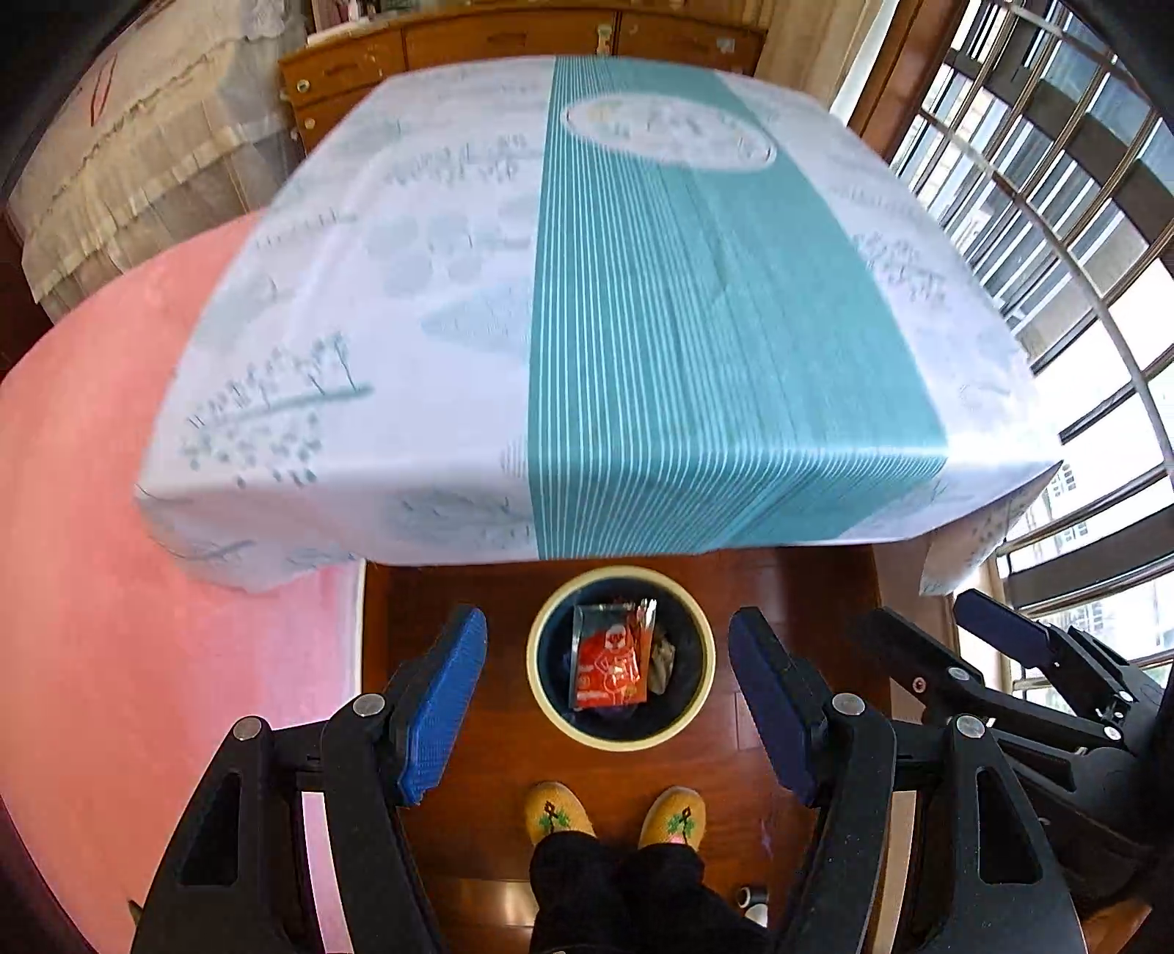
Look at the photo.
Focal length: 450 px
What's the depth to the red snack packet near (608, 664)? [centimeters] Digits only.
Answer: 59.0
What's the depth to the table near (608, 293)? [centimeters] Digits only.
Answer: 21.2
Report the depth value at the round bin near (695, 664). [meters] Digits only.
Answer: 0.587
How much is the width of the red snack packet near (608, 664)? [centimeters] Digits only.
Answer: 10.8
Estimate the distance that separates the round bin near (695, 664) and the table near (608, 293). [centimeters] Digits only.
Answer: 51.4
